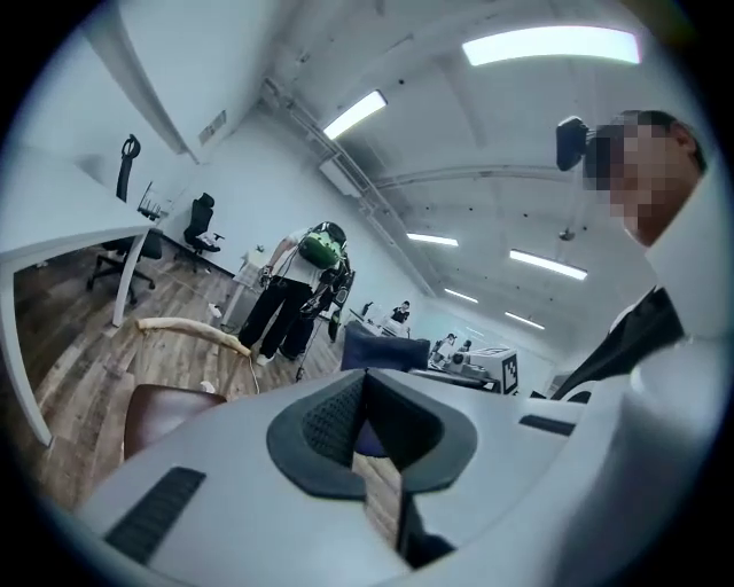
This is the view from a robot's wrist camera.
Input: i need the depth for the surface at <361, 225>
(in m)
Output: 4.089 metres
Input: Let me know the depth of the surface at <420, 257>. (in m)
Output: 5.095 metres
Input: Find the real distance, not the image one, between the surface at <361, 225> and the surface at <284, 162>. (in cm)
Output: 219.2 centimetres
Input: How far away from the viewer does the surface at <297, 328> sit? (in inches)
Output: 69.0 inches
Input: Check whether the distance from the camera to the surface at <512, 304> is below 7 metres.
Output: yes
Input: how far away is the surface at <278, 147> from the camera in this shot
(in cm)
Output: 259.4 centimetres
